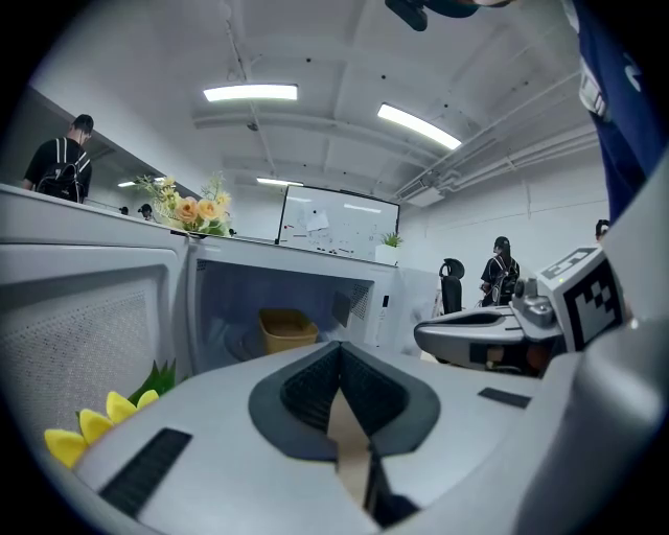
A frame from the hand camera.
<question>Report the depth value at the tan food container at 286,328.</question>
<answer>36.9 centimeters</answer>
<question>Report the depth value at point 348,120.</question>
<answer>221.0 centimeters</answer>
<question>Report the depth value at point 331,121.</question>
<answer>220.9 centimeters</answer>
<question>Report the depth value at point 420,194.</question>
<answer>334.3 centimeters</answer>
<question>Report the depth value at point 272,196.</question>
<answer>440.9 centimeters</answer>
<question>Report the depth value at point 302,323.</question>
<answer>37.9 centimeters</answer>
